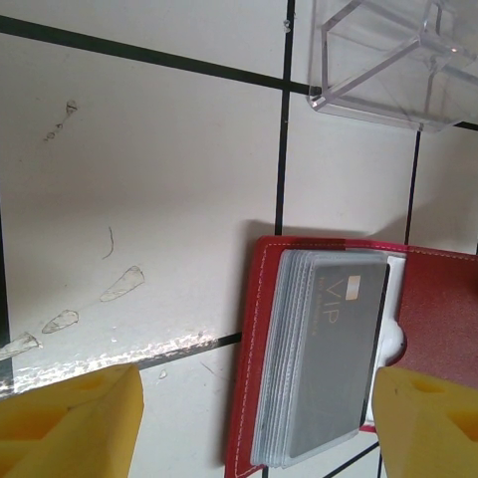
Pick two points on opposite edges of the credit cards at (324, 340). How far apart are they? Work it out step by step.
True size ≈ 9.4 cm
Endpoints: (306, 458), (338, 251)
Apparent size = √((338 - 306)² + (458 - 251)²) = 209 px
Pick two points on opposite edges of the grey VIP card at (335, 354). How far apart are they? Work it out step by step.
True size ≈ 8.4 cm
Endpoints: (322, 444), (350, 265)
Apparent size = √((350 - 322)² + (444 - 265)²) = 181 px
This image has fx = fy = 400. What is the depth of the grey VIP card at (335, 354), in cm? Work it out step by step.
Depth = focal length · true size / apparent size = 400 · 8.4 / 181 = 18.6 cm
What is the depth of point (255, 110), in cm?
14.6
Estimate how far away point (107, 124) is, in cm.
11.5
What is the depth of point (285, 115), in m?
0.155
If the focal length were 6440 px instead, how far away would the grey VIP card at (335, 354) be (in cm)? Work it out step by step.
Depth = focal length · true size / apparent size = 6440 · 8.4 / 181 = 298.9 cm
